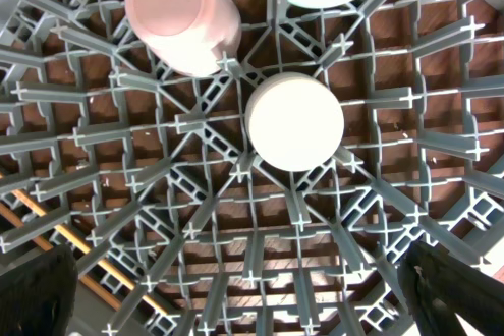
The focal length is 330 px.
Distance from the jaw tips to the pink cup along the approach axis? In inches, please. Just the number.
5.4
does the gripper need to shift left to line up with the pink cup
Yes.
In the wrist-mounted camera's frame, is an up or a down shift needed to point at the pink cup?
up
